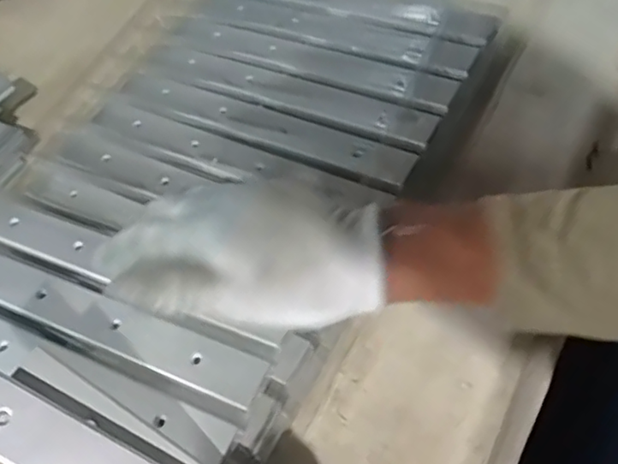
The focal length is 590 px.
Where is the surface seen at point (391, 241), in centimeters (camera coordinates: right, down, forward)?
(4.2, 0.5, 29.8)

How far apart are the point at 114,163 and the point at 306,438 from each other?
0.816 ft

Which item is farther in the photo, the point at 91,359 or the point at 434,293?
the point at 91,359

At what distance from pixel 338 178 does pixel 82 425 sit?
22.7cm

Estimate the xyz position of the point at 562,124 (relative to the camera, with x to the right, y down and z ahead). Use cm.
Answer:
(19.2, -8.1, 44.9)

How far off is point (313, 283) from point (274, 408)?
8.8cm

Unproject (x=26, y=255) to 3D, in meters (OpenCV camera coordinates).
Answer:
(-0.190, 0.016, 0.397)

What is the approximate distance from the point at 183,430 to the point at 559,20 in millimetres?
445

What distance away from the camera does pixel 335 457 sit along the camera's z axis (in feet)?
1.136

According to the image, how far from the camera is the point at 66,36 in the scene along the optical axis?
600 mm

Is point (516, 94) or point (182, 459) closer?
point (182, 459)

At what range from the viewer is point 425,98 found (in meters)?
0.443

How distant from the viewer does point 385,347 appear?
0.379 m

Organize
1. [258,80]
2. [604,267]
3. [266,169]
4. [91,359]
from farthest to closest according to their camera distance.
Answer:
[258,80] > [266,169] > [91,359] > [604,267]

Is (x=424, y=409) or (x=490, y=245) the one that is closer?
(x=490, y=245)

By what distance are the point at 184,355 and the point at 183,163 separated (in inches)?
6.16

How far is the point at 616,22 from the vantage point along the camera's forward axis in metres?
0.488

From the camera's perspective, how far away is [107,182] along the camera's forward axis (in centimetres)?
44.2

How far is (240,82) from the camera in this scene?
1.570ft

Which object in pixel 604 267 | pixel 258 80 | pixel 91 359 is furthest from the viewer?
pixel 258 80

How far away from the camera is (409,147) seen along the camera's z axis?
419 mm

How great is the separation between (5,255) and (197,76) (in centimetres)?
20.5

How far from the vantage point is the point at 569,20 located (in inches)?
19.78
